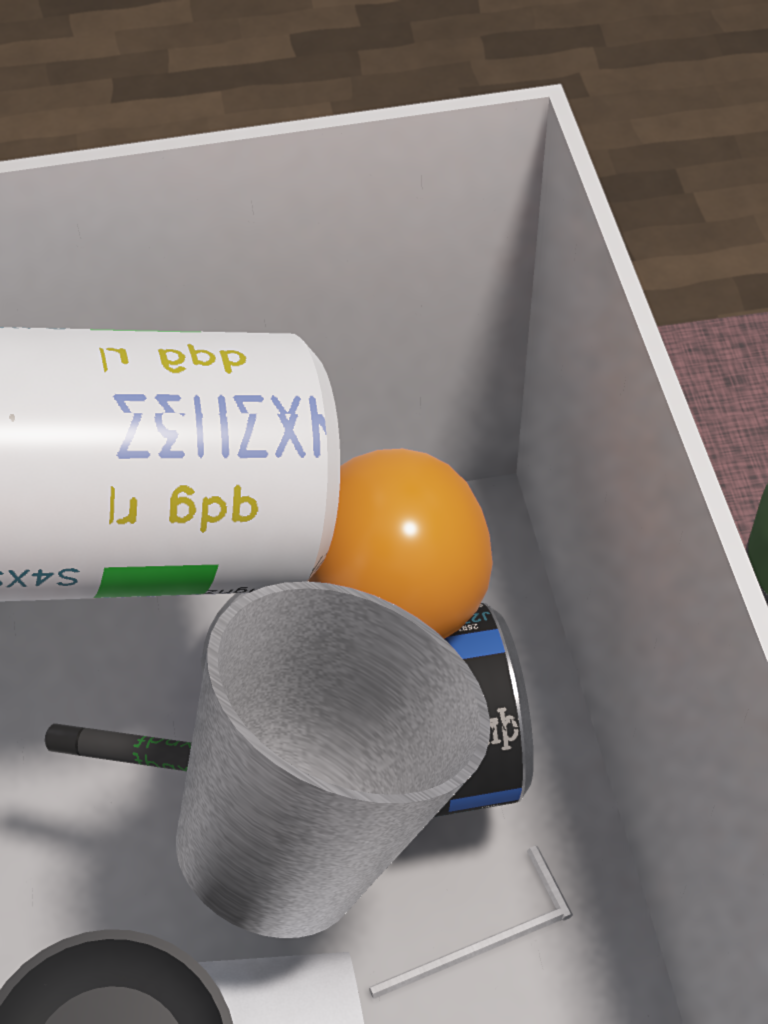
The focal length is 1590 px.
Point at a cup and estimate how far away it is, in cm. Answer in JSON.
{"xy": [338, 725], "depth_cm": 50.7}
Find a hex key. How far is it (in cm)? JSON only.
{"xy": [489, 941], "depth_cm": 59.8}
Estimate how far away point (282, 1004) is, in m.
0.513
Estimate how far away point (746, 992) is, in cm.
49.3
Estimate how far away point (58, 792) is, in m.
0.641
